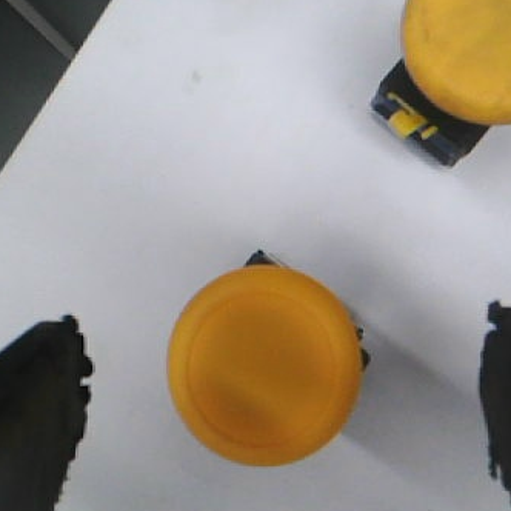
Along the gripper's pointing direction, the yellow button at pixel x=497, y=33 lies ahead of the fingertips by 55 millimeters.
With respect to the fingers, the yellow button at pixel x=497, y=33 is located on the right.
